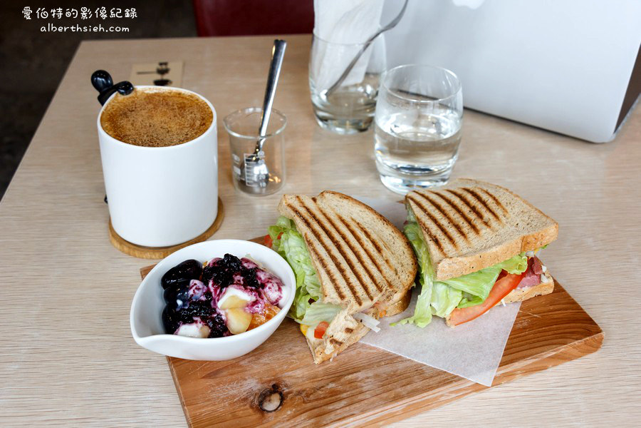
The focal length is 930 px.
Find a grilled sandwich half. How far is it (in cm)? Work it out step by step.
Location: (342, 268)
Edges: (320, 194), (360, 337)
Span in the image = √((360 - 320)² + (337 - 194)²) = 148 px
Real span ≈ 10.3 cm
Distance from the camera = focal length × real span / span in the image = 930 × 10.3 / 148 = 64.7 cm
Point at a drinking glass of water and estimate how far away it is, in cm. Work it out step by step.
Location: (417, 126)
Edges: (409, 190), (425, 66)
Span in the image = √((425 - 409)² + (190 - 66)²) = 125 px
Real span ≈ 10.0 cm
Distance from the camera = focal length × real span / span in the image = 930 × 10.0 / 125 = 74.4 cm
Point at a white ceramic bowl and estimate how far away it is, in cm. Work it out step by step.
Location: (205, 346)
Edges: (131, 333), (293, 273)
Span in the image = √((293 - 131)² + (333 - 273)²) = 173 px
Real span ≈ 11.1 cm
Distance from the camera = focal length × real span / span in the image = 930 × 11.1 / 173 = 59.7 cm
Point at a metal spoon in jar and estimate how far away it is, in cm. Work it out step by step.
Location: (259, 156)
Edges: (253, 182), (279, 41)
Span in the image = √((279 - 253)² + (182 - 41)²) = 143 px
Real span ≈ 11.5 cm
Distance from the camera = focal length × real span / span in the image = 930 × 11.5 / 143 = 74.8 cm
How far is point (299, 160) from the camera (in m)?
0.81
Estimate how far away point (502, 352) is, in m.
0.62
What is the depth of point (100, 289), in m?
0.67
